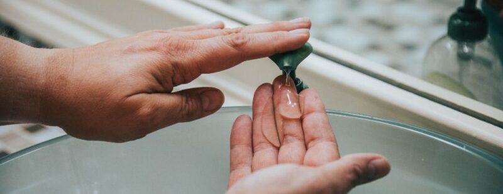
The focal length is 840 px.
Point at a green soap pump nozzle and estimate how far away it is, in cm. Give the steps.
Pixel: (292, 63)
Edge pixels: (293, 50), (297, 91)
Apparent size = √((297 − 293)² + (91 − 50)²) = 41 px
True size ≈ 2.9 cm
Distance = focal length × true size ÷ apparent size = 840 × 2.9 ÷ 41 = 59.4 cm
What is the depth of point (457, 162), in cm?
61.3
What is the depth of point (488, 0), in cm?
74.3
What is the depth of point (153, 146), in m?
0.659
